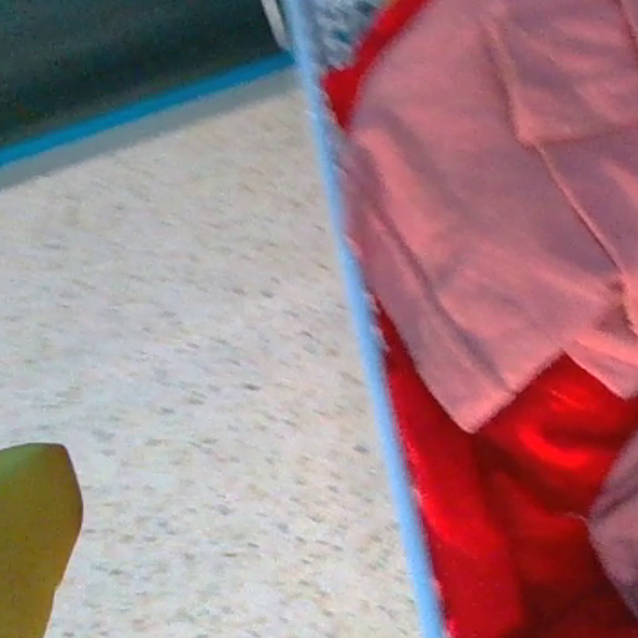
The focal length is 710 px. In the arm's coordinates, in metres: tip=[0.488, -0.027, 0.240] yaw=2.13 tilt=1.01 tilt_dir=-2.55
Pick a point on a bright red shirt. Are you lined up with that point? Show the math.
Bright red shirt: at (559, 499)
Spot straight below the gripper: (453, 572)
Gap right in the image: about 0.036 m
Gap up in the image: about 0.022 m
Image right, in the arm's axes = (cos(yaw), sin(yaw)) = (cos(2.13), sin(2.13)) = (-0.531, 0.848)
Image up, in the arm's axes = (-sin(yaw), cos(yaw)) = (-0.848, -0.531)
Move = gap right * image right + gap up * image up = 0.036 * (-0.531, 0.848) + 0.022 * (-0.848, -0.531) = (-0.038, 0.019) m
Target = tip + move = (0.488, -0.027) + (-0.038, 0.019) = (0.450, -0.008) m
Length of the move = sqrt((-0.038)^2 + 0.019^2) = 0.042 m
Lined up (within 0.02 m)? 0.042 >= 0.02, so no
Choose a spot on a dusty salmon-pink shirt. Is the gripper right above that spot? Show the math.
Dusty salmon-pink shirt: at (631, 172)
Spot straight below the gripper: (453, 572)
Gap right in the image: about 0.067 m
Gap up in the image: about 0.123 m
Image right, in the arm's axes = (cos(yaw), sin(yaw)) = (cos(2.13), sin(2.13)) = (-0.531, 0.848)
Image up, in the arm's axes = (-sin(yaw), cos(yaw)) = (-0.848, -0.531)
Move = gap right * image right + gap up * image up = 0.067 * (-0.531, 0.848) + 0.123 * (-0.848, -0.531) = (-0.140, -0.008) m
Target = tip + move = (0.488, -0.027) + (-0.140, -0.008) = (0.348, -0.035) m
Length of the move = sqrt((-0.140)^2 + (-0.008)^2) = 0.140 m
Lined up (within 0.02 m)? 0.140 >= 0.02, so no
